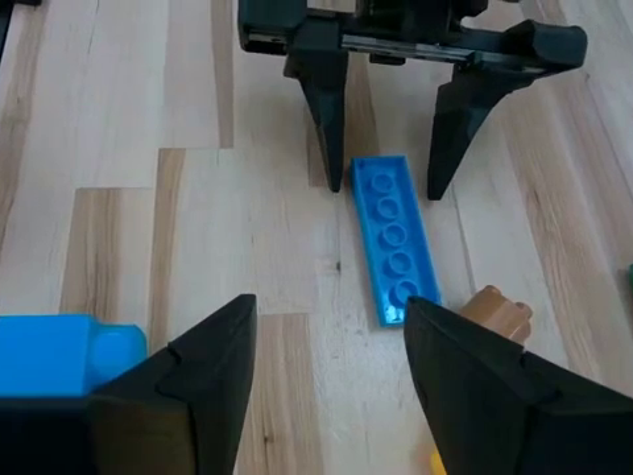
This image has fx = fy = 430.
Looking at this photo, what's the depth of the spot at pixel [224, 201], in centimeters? approx. 24.1 centimeters
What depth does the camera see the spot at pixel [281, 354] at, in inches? approx. 8.5 inches
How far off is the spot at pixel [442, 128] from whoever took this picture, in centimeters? approx. 25.4 centimeters
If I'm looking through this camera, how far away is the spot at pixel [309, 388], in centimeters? approx. 21.1 centimeters
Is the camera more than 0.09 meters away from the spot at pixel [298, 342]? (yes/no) yes
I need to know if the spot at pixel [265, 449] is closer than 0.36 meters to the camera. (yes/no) yes
